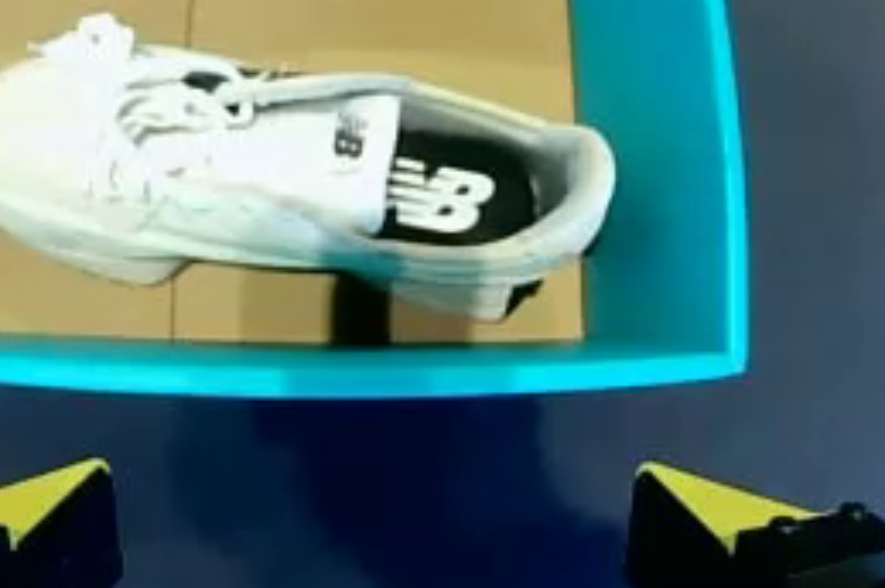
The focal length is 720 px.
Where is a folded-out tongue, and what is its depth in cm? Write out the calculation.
Position in the image: (322, 158)
Opposite edges: (224, 142), (387, 165)
Apparent size = sqrt((387 - 224)^2 + (165 - 142)^2) = 165 px
True size: about 6.1 cm
Depth = focal length * true size / apparent size = 720 * 6.1 / 165 = 26.6 cm
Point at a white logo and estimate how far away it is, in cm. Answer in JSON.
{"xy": [445, 196], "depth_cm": 32.1}
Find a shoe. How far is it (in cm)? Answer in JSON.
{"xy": [128, 158], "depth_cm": 26.4}
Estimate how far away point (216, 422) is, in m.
0.340
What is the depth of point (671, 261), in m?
0.284
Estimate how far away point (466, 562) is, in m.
0.345
